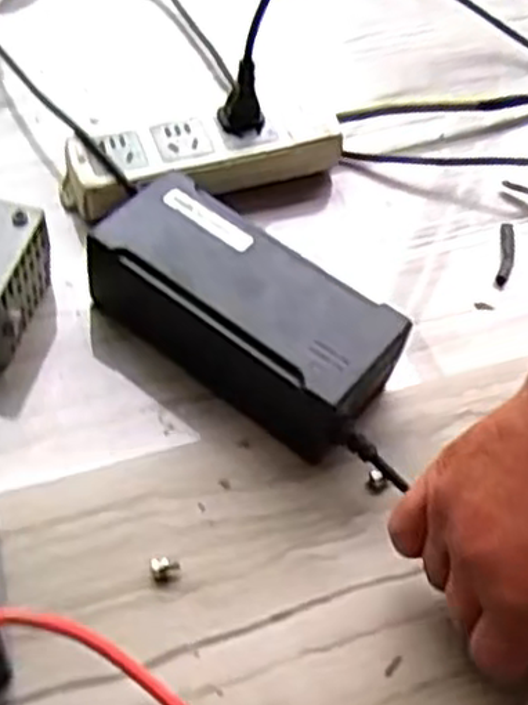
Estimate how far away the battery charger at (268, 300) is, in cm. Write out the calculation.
Edges: (111, 212), (373, 400)
Actual span: about 17.5 cm
Apparent span = sqrt((373 - 111)^2 + (400 - 212)^2) = 322 px
Focal length: about 920 px
Depth = focal length * actual span / apparent span = 920 * 17.5 / 322 = 50.0 cm
